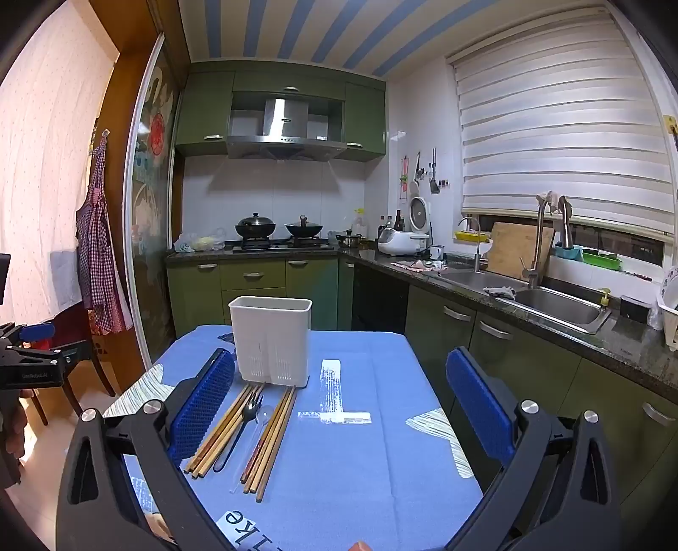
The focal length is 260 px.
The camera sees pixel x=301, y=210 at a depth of 2310mm.
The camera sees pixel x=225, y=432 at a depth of 317mm.
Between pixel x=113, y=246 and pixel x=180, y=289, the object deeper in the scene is pixel x=180, y=289.
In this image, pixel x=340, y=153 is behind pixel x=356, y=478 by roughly 1842mm.
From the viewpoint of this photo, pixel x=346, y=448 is 315mm away.
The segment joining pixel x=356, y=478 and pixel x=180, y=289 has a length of 1758mm.
